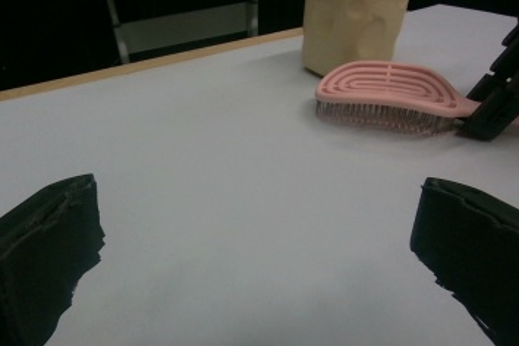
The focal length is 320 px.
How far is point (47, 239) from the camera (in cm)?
6.9
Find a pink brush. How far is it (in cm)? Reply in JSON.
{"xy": [393, 96], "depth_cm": 26.5}
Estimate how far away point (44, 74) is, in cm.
151.8
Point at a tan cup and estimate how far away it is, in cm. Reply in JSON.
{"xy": [352, 27], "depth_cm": 30.9}
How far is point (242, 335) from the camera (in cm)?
15.1
